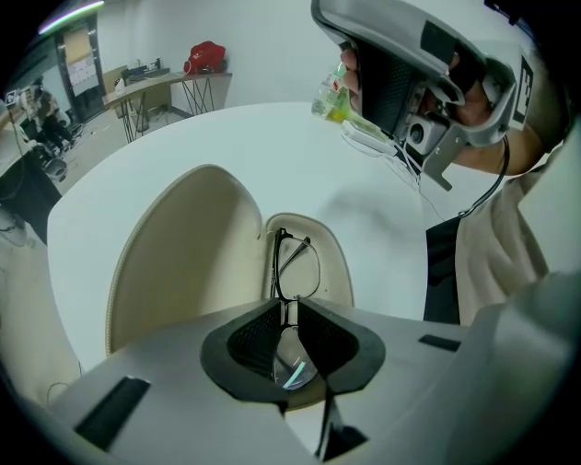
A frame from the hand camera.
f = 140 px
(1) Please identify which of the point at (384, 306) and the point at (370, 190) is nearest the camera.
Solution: The point at (384, 306).
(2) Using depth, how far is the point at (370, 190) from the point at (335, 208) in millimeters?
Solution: Around 132 mm.
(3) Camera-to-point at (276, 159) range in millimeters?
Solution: Around 211 mm.
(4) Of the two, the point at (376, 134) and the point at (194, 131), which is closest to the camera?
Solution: The point at (194, 131).
